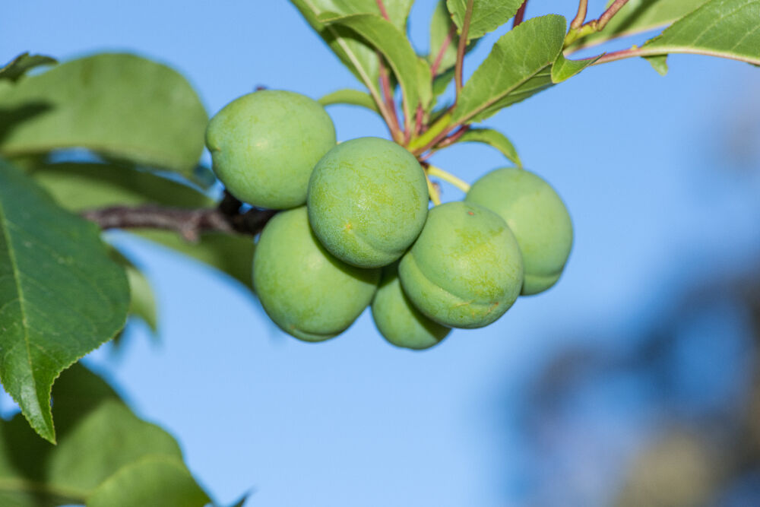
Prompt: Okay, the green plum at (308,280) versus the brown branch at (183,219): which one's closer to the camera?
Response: That would be the green plum.

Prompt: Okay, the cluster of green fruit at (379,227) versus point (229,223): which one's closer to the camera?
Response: That would be the cluster of green fruit at (379,227).

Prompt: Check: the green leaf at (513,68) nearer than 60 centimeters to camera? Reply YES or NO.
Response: YES

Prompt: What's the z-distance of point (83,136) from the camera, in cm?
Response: Roughly 38.5 centimeters.

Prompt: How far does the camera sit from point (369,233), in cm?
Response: Somewhere near 24.9 centimeters.

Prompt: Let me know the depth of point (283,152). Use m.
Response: I'd estimate 0.263 meters.

